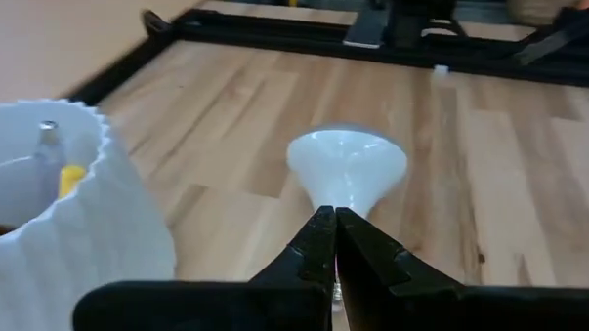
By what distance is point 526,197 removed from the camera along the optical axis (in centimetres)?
27.5

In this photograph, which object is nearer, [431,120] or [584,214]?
[584,214]

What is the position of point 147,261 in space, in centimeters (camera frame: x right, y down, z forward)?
(-9.4, 6.1, 20.2)

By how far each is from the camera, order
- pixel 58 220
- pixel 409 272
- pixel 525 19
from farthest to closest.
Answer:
pixel 525 19 > pixel 58 220 > pixel 409 272

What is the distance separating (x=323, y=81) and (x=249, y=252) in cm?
25.8

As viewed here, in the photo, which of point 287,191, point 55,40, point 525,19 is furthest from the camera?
point 525,19

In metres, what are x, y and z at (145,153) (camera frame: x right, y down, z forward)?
(-0.156, -0.012, 0.330)

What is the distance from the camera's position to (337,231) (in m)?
0.09

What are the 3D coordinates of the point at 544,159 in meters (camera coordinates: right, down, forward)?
(0.246, -0.006, 0.306)

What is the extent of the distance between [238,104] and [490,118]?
29.2cm

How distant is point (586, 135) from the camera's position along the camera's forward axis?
0.33 meters

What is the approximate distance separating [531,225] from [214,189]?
272 millimetres

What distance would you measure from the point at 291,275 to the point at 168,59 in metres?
0.49

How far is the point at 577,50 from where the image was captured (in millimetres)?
414

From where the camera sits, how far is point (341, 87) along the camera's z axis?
0.41 metres

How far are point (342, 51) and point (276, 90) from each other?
0.12 m

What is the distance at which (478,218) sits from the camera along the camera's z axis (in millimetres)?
262

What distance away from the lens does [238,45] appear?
1.626ft

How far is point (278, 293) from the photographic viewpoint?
0.03 meters

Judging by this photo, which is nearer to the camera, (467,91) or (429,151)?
(429,151)

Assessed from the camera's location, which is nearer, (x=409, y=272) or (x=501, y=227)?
(x=409, y=272)

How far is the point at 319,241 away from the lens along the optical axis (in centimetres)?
7.7

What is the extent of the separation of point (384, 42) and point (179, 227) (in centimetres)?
36.8
